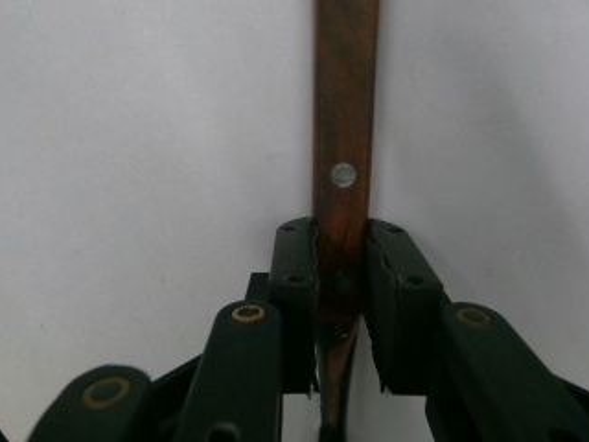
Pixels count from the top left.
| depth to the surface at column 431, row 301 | 6.8 cm |
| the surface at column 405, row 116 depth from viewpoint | 10.2 cm |
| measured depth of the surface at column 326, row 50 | 7.7 cm |
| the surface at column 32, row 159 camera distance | 10.3 cm |
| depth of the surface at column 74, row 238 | 10.6 cm |
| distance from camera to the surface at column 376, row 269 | 7.9 cm |
